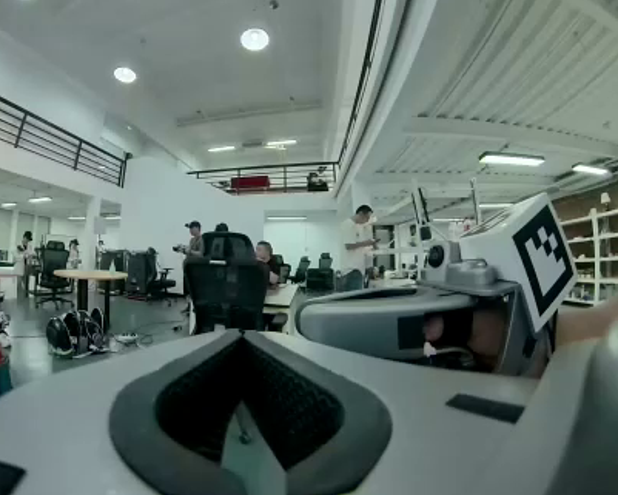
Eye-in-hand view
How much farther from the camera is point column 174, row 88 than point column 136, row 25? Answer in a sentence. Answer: Point column 174, row 88 is 2.20 meters farther back.
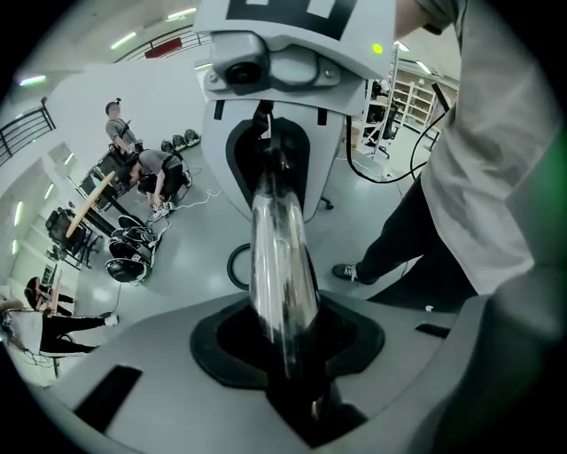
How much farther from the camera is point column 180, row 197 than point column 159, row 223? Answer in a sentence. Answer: Point column 180, row 197 is 0.23 meters farther back.
